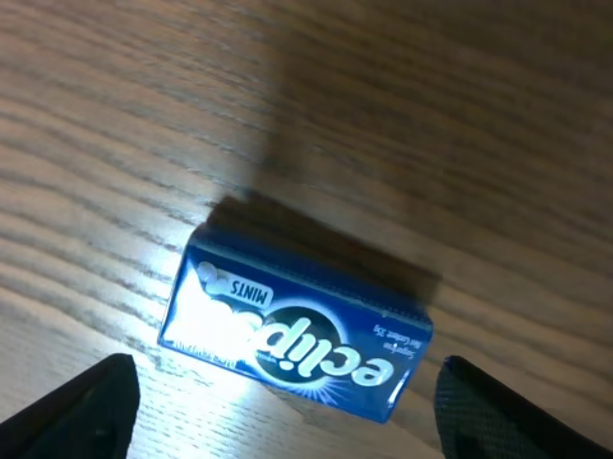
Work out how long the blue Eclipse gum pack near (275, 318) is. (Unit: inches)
3.0

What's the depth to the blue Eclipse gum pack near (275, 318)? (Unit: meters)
0.123

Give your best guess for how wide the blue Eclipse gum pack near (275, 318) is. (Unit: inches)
1.6

